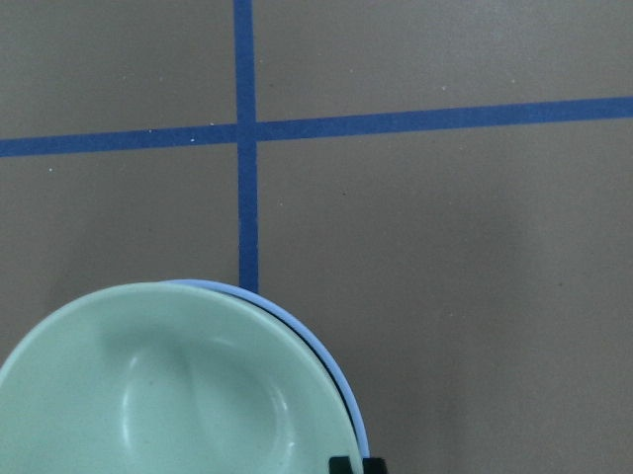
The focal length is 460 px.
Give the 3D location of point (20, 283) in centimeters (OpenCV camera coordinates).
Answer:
(-16.1, 2.6, 24.7)

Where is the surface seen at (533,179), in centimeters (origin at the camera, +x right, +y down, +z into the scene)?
(10.3, -2.7, 21.6)

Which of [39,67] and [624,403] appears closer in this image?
[624,403]

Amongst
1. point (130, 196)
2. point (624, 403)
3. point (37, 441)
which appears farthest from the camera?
point (130, 196)

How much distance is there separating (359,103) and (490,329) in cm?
12.7

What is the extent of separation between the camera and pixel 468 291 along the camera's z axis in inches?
8.50

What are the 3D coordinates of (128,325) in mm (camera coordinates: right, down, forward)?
(-78, 37, 188)

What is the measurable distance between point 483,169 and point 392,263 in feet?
0.21

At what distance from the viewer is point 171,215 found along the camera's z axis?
238 mm

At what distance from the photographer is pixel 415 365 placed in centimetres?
21.7

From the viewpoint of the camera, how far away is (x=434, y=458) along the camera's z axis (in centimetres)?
21.3

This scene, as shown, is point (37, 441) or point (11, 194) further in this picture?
point (11, 194)

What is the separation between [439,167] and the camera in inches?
8.74

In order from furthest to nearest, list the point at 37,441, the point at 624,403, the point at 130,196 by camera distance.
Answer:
the point at 130,196
the point at 624,403
the point at 37,441

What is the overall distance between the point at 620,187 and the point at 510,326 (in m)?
0.08

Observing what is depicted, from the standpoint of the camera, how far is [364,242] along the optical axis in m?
0.22

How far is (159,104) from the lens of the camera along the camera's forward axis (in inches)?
9.59

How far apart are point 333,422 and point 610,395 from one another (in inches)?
5.05

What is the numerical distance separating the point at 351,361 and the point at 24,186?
201 mm

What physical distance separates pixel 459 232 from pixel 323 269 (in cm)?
6.8

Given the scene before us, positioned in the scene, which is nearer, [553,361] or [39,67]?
[553,361]

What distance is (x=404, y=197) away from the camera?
0.22m

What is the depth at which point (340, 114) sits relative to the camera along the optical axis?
0.755 feet
